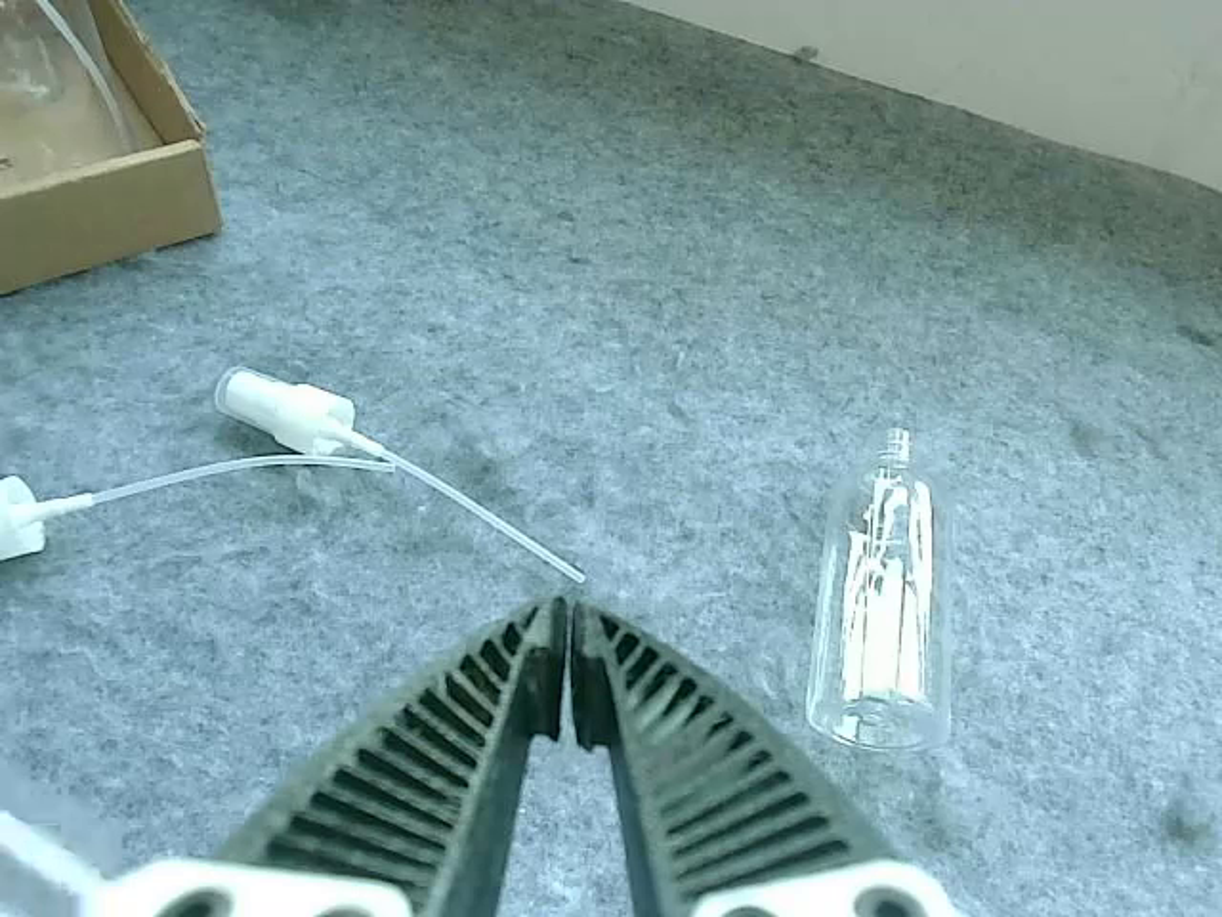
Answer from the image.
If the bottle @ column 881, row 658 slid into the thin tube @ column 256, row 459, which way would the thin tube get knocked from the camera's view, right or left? left
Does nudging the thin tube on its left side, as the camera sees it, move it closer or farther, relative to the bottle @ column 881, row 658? closer
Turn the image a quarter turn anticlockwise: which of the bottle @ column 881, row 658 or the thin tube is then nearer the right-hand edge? the bottle
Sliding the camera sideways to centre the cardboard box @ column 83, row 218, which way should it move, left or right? left
